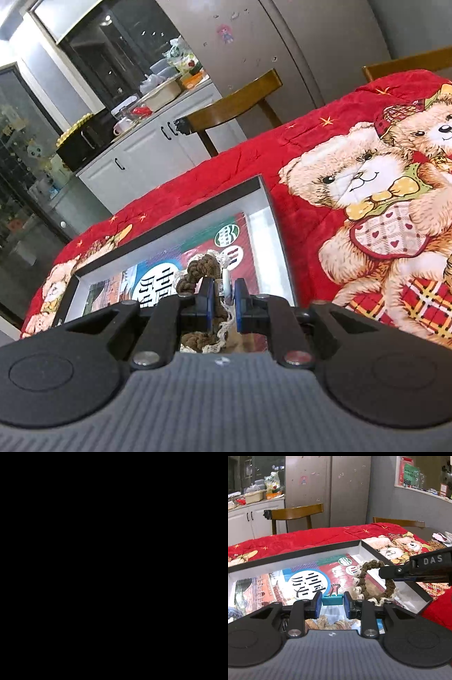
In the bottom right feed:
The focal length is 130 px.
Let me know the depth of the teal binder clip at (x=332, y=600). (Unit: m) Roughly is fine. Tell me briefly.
Somewhere near 0.14 m.

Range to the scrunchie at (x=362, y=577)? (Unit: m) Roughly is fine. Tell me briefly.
Roughly 0.19 m.

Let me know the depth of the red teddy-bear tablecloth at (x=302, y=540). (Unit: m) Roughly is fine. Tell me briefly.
It's 0.37 m away.

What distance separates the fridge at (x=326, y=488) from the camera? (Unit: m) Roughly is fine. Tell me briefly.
About 1.09 m.

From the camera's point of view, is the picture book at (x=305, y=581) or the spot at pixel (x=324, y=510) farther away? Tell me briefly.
The spot at pixel (x=324, y=510) sits farther back.

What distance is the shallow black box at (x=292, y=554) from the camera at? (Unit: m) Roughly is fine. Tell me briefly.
The depth is 0.25 m.

